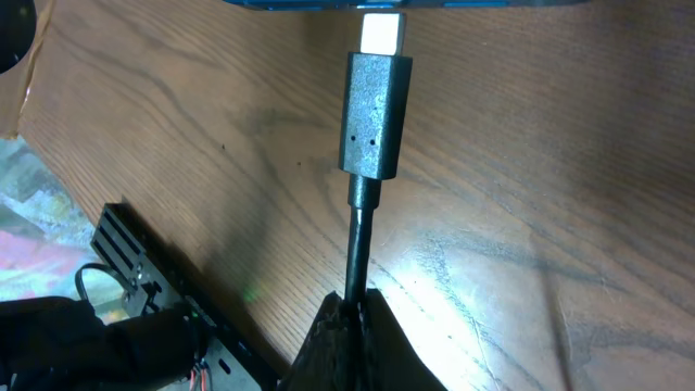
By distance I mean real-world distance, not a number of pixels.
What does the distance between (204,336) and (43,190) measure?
616 millimetres

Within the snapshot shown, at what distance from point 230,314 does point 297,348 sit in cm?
8.0

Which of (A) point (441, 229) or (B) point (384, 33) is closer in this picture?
(B) point (384, 33)

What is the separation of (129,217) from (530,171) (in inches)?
16.49

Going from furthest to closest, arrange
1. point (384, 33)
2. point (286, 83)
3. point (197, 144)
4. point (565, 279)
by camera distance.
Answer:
1. point (197, 144)
2. point (286, 83)
3. point (565, 279)
4. point (384, 33)

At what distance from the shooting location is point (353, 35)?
28.3 centimetres

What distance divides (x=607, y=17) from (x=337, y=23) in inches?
7.33

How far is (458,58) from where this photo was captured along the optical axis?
242 mm

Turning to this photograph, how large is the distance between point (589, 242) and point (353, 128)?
0.19m

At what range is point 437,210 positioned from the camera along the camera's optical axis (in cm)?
24.3

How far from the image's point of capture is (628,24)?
0.646ft

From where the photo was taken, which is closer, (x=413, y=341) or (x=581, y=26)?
(x=581, y=26)

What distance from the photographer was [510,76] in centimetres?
22.5

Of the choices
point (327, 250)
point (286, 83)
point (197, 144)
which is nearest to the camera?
point (327, 250)

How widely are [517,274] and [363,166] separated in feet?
0.59

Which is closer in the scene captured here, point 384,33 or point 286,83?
point 384,33

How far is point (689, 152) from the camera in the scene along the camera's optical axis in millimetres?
181

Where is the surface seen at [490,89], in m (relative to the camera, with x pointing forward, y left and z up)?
(0.231, -0.096, 0.069)

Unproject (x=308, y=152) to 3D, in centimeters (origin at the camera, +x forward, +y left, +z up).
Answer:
(29.8, 3.0, 3.5)

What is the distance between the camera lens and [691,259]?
0.18 m

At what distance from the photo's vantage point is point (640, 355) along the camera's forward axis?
18.6cm

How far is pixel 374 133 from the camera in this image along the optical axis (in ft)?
0.26

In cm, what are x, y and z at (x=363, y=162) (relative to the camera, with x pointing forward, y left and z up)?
(8.1, -0.4, 0.7)
